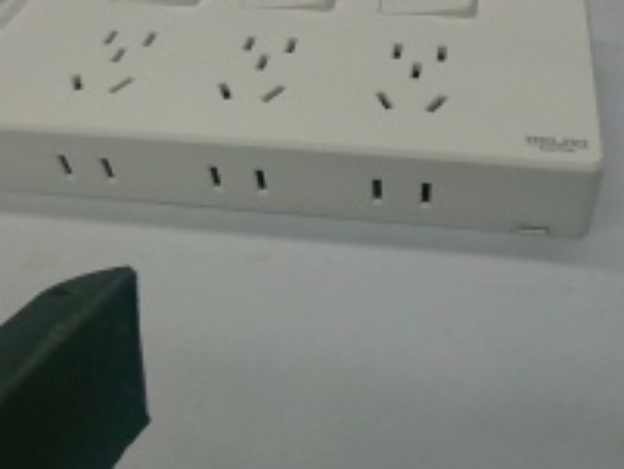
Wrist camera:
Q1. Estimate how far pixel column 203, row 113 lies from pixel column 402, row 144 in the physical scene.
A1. about 5.4 centimeters

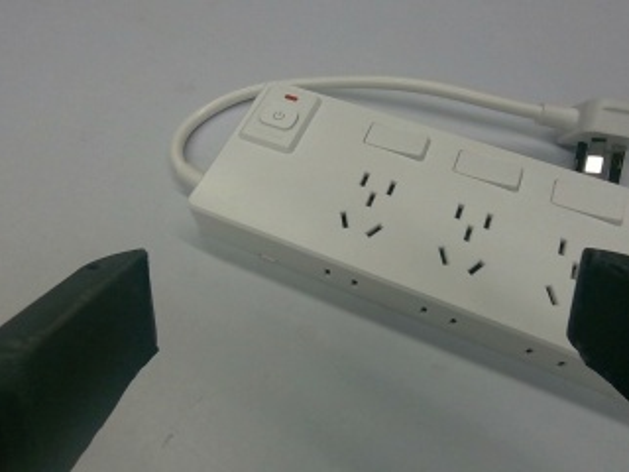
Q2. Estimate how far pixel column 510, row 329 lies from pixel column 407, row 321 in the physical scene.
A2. about 4.3 centimeters

